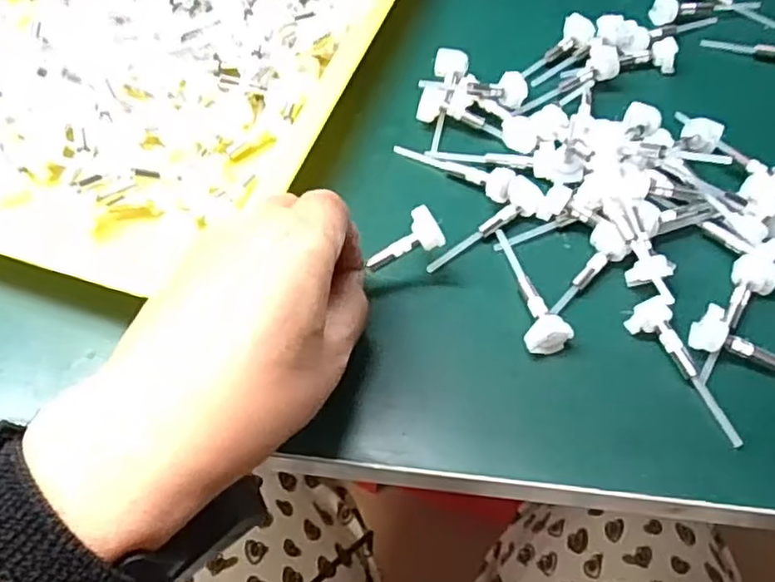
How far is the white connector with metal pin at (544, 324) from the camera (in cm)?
29.6
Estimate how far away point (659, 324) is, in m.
0.266
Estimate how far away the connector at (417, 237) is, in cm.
28.7
